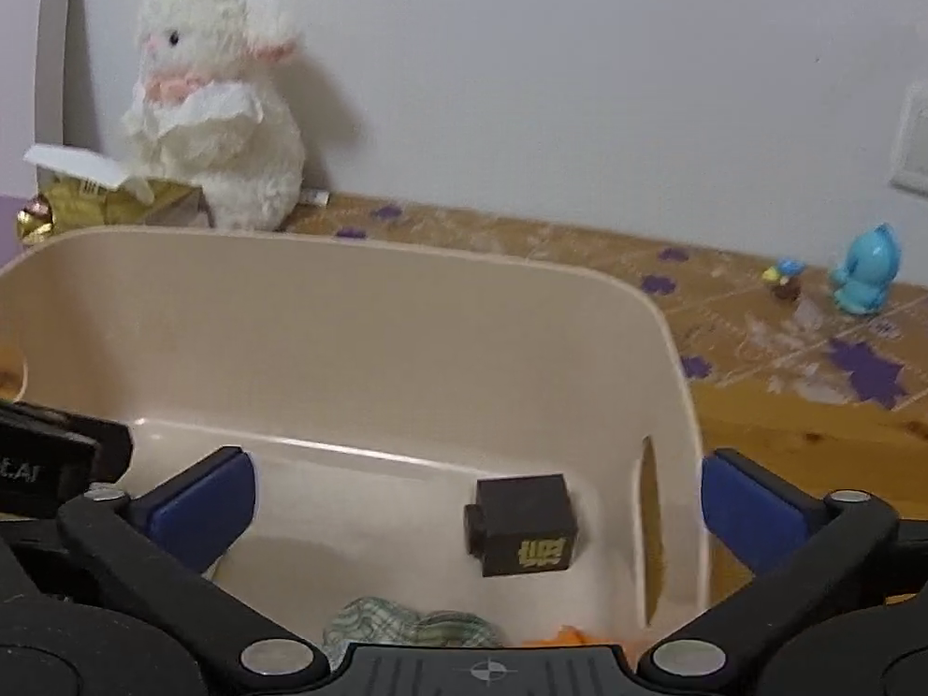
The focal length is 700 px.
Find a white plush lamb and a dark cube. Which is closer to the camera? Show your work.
White plush lamb: at (209, 119), depth ≈ 48.4 cm
Dark cube: at (520, 525), depth ≈ 28.2 cm
Depths: 28.2 < 48.4
Answer: dark cube
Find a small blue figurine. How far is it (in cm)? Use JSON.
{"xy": [874, 258], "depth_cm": 47.3}
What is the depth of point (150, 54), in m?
0.489
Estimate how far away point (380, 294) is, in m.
0.311
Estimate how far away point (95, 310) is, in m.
0.324
